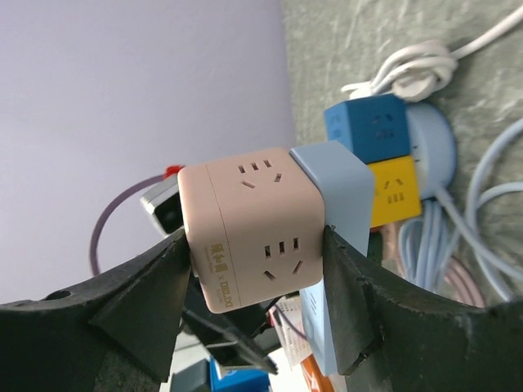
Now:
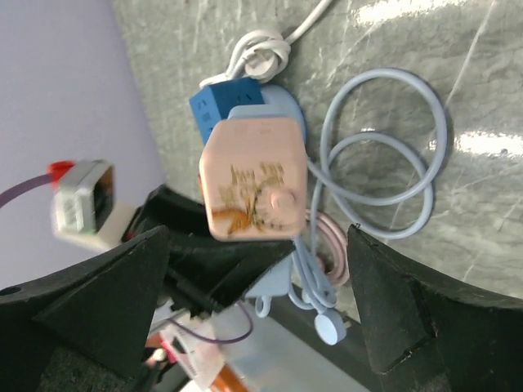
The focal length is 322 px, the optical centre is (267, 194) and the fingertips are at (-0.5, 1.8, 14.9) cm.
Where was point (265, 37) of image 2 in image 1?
[424, 54]
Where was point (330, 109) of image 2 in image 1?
[491, 150]
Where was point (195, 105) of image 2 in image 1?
[329, 118]
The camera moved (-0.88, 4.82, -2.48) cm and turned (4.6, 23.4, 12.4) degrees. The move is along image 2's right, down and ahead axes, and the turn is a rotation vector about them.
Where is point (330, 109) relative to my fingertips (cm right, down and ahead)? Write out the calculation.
Match in image 1: (491, 150)
Lens distortion: small
Without the rotation = (491, 150) rotated by (-4.6, -23.4, -12.4) degrees = (323, 155)
Disparity in y = 155 - 109 = 46 px
Pixels from centre = 155 - 194 = -39 px
Depth = (focal length * move down - pixels from centre * move ahead) / disparity = (322 * 4.82 - (-39) * (-2.48)) / 46 = (1552.04 - 96.72) / 46 = 1455.32 / 46 = 31.6 cm
Right of the camera = (x - centre x) * depth / focal length = (330 - 267) * 31.6 / 322 = 6.2 cm
Down from the camera = (y - centre y) * depth / focal length = (109 - 194) * 31.6 / 322 = -8.3 cm
From the fingertips = (right, down, depth) - fingertips = (6.2, -8.3, 31.6) - (-0.5, 1.8, 14.9) = (6.7, -10.1, 16.7) cm
Between the fingers? no
